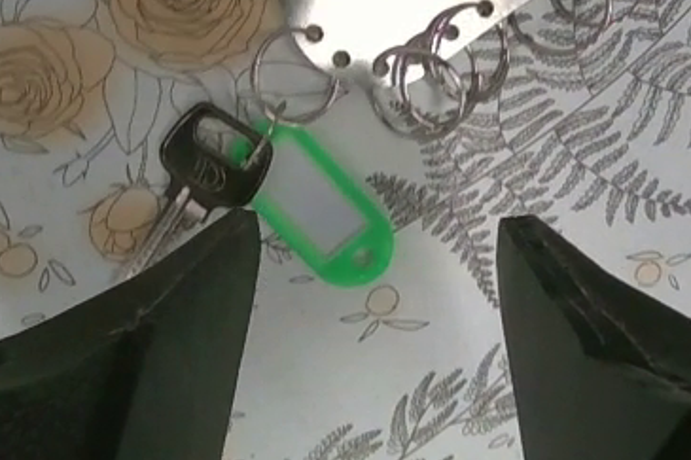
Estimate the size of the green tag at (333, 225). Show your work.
Actual size: about 3.9 cm
Opposite edges: (271, 163), (381, 273)
Apparent size = sqrt((381 - 271)^2 + (273 - 163)^2) = 156 px
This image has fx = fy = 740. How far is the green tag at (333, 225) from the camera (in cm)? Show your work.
Depth = focal length * actual size / apparent size = 740 * 3.9 / 156 = 18.5 cm
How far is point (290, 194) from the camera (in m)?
0.179
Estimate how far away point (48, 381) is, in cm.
6.6
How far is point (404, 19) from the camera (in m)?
0.176
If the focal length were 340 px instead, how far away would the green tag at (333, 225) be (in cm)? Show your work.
Depth = focal length * actual size / apparent size = 340 * 3.9 / 156 = 8.5 cm
